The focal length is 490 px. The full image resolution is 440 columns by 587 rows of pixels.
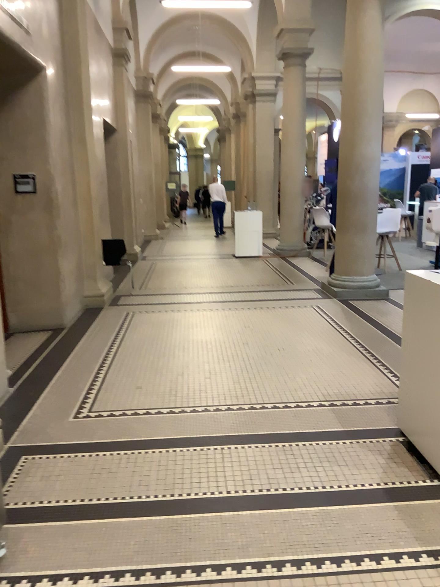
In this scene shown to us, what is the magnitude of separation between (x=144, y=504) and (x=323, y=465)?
3.15ft

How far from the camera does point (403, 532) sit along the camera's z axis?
6.88 feet

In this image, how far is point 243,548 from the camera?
2020 millimetres

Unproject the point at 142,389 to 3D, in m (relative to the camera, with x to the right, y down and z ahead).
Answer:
(-0.57, 0.76, 3.61)

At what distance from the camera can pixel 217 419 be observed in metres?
3.14

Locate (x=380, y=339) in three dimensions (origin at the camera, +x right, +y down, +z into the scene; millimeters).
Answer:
(1487, 482, 4488)

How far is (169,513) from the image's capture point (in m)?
2.25

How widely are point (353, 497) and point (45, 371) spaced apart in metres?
2.67

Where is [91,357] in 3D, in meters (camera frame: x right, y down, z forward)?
(-1.11, 0.62, 4.26)

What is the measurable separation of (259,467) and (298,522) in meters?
0.46

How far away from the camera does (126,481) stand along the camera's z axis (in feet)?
8.18

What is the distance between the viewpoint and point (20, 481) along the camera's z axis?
2504 mm

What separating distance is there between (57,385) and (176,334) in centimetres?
143

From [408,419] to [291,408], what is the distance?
769 millimetres

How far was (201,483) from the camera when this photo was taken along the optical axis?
245 cm

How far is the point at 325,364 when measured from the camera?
4020mm

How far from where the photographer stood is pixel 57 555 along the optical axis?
6.57 feet
